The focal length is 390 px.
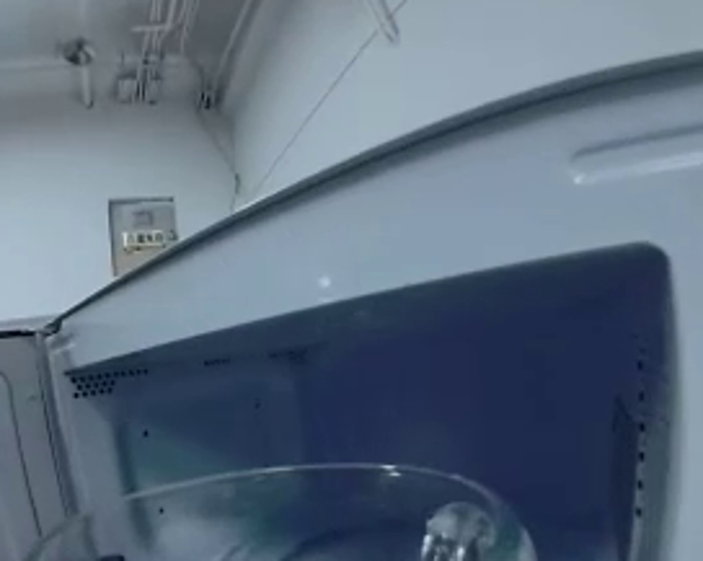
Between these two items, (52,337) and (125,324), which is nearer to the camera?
(125,324)

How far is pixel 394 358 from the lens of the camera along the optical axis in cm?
36.8

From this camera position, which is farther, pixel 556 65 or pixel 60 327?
pixel 556 65

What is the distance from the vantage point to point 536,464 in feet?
0.923

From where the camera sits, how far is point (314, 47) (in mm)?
1879

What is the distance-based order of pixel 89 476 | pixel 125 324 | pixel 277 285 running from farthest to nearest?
1. pixel 89 476
2. pixel 125 324
3. pixel 277 285

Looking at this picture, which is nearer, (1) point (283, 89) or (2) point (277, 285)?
(2) point (277, 285)

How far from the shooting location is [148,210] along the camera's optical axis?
253.6cm

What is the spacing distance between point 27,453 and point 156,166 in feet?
9.482

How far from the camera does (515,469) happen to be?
293 millimetres

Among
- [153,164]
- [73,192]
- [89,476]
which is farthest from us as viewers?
[153,164]

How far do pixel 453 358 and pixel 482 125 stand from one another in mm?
275

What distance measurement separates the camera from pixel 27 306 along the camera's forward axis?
1981 mm

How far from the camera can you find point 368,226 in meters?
0.097

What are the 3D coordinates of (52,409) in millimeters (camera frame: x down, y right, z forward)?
(74, -187, 192)

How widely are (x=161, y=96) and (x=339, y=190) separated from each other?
3.337m

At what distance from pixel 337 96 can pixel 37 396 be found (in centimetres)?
179.8

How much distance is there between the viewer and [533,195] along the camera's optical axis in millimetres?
78

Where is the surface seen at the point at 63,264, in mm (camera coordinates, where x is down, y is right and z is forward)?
(-187, -1846, 2160)

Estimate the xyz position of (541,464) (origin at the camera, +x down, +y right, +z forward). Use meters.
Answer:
(0.137, 0.156, 0.279)

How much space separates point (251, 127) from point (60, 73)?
1.428 m

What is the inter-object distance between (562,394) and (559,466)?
2.25 inches

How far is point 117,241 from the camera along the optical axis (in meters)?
2.382
